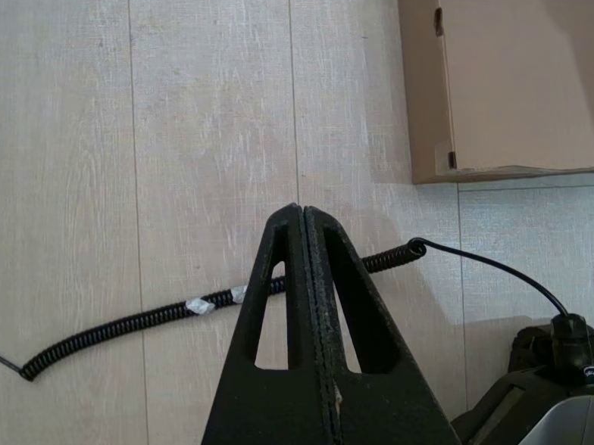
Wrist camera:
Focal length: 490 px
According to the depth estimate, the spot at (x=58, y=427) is 23.8 inches from the camera.
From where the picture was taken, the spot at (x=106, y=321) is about 24.3 inches away.
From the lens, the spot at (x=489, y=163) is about 26.4 inches away.
